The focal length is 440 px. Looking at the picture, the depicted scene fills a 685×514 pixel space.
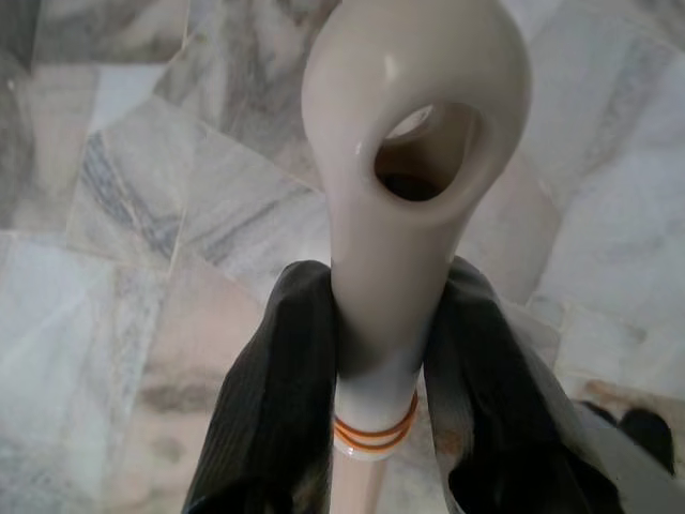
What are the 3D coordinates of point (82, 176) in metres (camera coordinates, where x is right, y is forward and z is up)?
(-0.483, 0.800, 0.148)

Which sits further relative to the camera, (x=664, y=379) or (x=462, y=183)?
(x=664, y=379)

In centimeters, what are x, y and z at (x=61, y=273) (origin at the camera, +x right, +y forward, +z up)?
(-50.6, 77.6, -3.0)

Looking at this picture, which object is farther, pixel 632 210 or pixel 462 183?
pixel 632 210

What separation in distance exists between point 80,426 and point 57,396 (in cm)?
6.8

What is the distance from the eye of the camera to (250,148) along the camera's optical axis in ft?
2.45

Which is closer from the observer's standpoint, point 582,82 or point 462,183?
point 462,183

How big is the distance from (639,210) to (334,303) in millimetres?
724

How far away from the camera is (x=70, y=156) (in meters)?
0.81

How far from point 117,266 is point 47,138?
1.005ft

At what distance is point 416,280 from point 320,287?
18 millimetres

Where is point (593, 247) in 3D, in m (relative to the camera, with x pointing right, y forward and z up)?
(0.370, 0.651, 0.013)

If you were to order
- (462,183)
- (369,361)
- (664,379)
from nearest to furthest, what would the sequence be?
(462,183), (369,361), (664,379)

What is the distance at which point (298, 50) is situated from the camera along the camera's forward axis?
760 mm

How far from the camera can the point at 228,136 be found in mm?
757

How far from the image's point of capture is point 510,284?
65.9 cm

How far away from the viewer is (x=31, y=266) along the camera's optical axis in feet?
2.59

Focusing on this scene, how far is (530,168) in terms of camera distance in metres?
0.68

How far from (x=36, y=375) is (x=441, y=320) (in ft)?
2.97

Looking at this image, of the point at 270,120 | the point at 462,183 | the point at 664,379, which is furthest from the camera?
the point at 270,120

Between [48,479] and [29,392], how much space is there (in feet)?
0.49

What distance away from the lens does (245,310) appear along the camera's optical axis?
708 mm

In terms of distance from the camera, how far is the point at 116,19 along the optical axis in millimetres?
850
